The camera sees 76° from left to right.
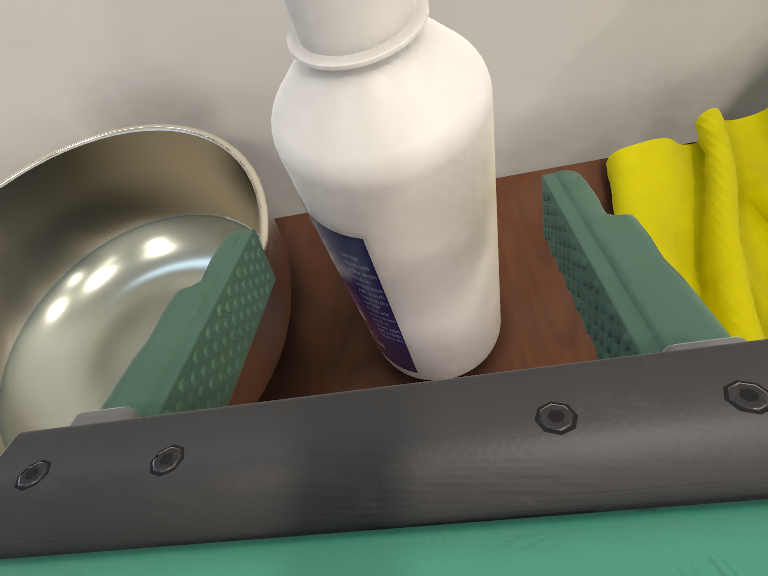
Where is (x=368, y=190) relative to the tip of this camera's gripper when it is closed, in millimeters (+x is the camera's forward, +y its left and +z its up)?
(-22, 8, 8)

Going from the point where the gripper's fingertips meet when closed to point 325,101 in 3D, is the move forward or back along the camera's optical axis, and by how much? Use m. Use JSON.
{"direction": "back", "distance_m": 0.028}

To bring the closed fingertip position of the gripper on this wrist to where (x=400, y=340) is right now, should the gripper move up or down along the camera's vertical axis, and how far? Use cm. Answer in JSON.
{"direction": "down", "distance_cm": 4.0}

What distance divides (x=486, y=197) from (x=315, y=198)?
0.054 m

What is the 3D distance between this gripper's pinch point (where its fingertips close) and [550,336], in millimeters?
130

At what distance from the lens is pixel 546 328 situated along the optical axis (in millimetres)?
249

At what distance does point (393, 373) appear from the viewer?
25.4 centimetres

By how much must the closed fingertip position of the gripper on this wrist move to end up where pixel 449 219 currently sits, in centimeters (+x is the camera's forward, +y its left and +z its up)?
(-0.5, -1.5, 0.3)

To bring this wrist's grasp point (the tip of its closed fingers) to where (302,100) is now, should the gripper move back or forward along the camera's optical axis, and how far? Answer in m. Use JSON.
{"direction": "back", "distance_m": 0.023}

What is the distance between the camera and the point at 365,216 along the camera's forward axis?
0.139 m

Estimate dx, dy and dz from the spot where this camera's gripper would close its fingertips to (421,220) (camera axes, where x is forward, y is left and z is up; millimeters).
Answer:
(-10, -6, 2)

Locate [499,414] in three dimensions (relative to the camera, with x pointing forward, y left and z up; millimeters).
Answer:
(60, -14, -15)

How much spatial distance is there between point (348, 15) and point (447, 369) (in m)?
0.162

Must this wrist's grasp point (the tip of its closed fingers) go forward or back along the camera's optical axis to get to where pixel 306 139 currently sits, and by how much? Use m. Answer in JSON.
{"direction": "back", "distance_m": 0.022}

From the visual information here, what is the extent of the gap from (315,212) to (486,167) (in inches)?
2.10

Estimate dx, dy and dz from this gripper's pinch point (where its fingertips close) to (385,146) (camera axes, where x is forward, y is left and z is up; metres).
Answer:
(-0.029, 0.004, 0.018)

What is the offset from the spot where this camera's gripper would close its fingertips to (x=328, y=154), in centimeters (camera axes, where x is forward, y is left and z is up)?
(-2.5, 1.9, 1.7)

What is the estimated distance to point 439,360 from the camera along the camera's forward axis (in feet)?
0.729

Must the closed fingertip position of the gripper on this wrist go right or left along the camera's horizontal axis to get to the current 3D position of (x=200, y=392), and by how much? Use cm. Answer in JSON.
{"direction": "left", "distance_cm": 4.5}

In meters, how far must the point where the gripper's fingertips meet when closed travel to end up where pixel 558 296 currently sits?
0.138
